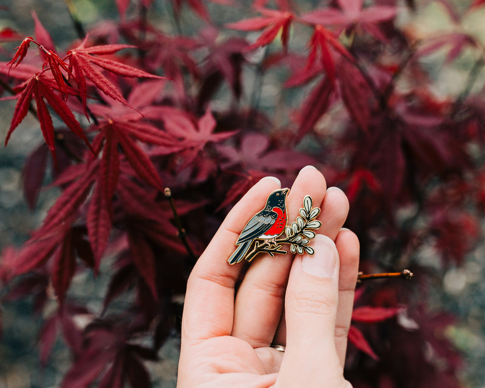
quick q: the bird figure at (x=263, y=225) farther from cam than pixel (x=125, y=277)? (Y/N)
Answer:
N.
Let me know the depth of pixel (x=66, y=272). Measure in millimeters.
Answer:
195 mm.
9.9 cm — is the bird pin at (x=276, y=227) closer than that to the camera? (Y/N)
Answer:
N.
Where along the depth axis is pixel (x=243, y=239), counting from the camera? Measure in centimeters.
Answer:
18.9 cm.
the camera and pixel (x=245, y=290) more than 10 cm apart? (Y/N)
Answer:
Y.
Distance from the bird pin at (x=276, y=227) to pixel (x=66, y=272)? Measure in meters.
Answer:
0.088 m.
